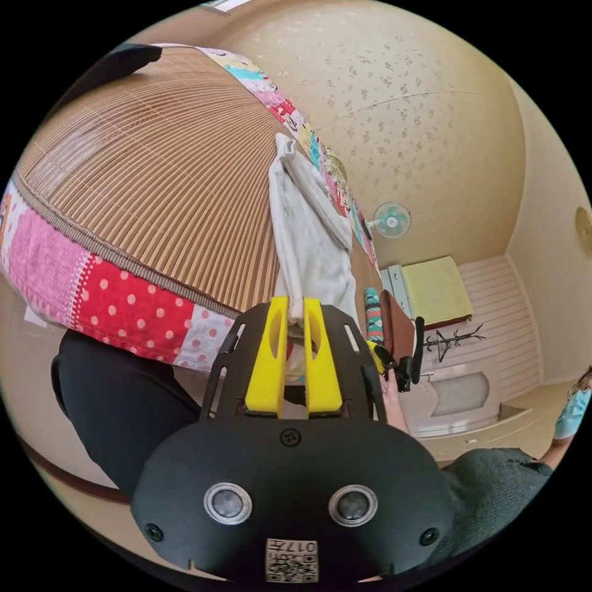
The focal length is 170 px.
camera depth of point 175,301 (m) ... 0.147
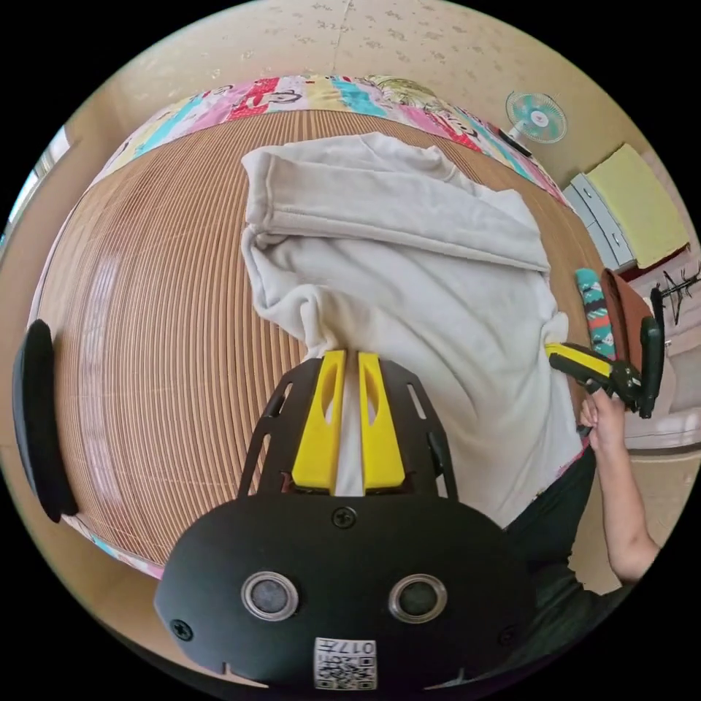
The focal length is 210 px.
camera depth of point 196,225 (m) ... 0.176
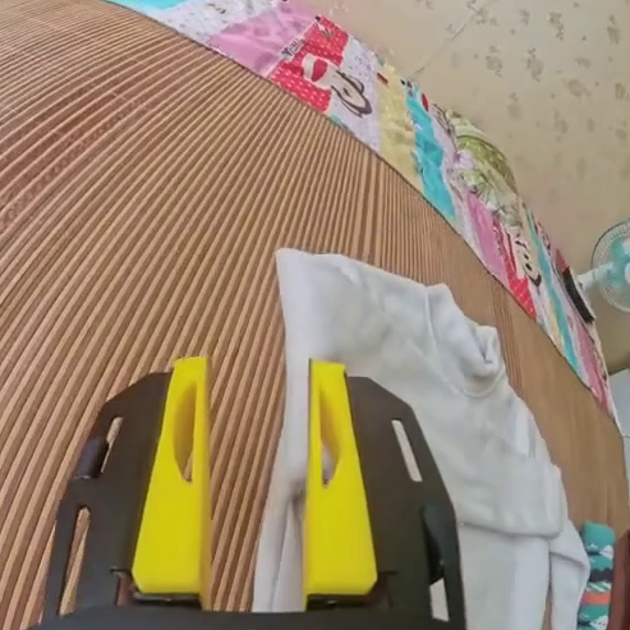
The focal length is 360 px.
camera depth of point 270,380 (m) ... 0.287
